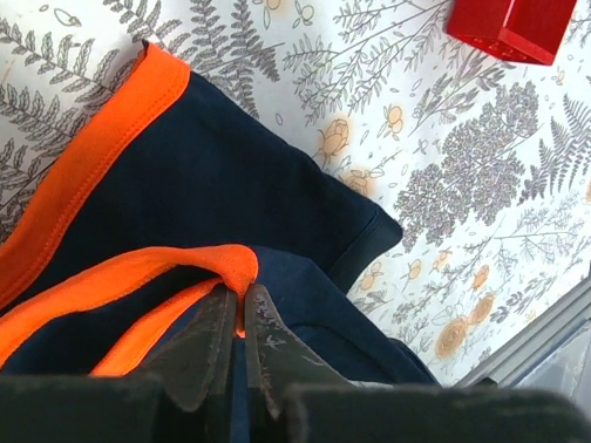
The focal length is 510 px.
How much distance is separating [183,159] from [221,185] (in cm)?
2.4

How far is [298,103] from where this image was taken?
24.5cm

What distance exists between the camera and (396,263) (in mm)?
344

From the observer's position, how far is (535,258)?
476 mm

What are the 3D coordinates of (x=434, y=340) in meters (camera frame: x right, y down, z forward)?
(0.110, 0.096, 0.414)

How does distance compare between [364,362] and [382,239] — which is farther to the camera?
[382,239]

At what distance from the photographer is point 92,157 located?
185mm

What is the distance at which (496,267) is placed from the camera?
43.6cm

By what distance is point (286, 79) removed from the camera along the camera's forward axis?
236 mm

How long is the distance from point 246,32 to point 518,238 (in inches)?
12.65

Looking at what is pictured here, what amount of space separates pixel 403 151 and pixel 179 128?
0.507ft

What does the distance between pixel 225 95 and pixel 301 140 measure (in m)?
0.056

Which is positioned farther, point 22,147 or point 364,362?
point 364,362

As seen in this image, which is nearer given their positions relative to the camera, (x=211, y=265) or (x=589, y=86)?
(x=211, y=265)

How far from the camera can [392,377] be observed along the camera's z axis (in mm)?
227

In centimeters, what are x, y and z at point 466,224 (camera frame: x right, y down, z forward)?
(12.3, 0.2, 38.1)

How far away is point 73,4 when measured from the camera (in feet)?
0.552

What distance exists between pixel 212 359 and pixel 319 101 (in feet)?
0.615

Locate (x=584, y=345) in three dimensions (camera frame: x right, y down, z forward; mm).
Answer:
(350, 151, 643)

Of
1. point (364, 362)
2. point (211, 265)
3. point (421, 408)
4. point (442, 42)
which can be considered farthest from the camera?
point (442, 42)

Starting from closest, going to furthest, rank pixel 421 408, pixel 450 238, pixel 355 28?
1. pixel 421 408
2. pixel 355 28
3. pixel 450 238

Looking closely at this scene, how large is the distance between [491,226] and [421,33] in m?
0.183

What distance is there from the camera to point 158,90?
18.4 cm
